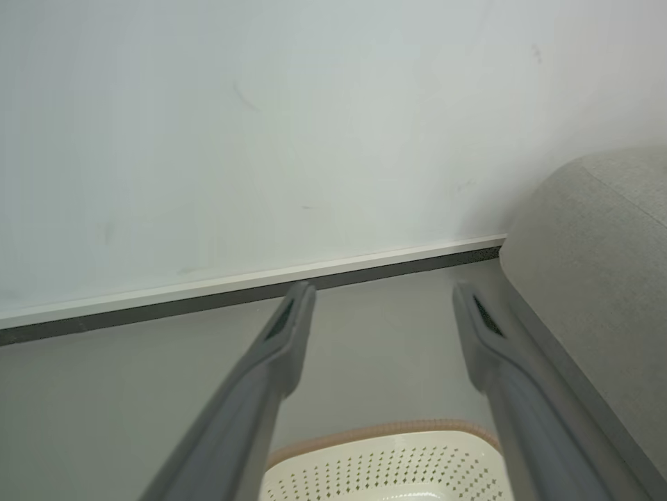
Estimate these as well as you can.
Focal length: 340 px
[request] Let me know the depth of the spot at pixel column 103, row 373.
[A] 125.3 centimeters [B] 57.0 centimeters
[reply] B
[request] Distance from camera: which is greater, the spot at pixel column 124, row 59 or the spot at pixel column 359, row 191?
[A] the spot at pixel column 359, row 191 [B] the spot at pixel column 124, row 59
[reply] A
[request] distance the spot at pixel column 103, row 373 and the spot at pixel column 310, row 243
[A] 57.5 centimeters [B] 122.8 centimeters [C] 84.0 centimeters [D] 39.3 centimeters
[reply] D
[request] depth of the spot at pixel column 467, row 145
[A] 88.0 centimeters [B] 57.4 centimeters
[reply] B
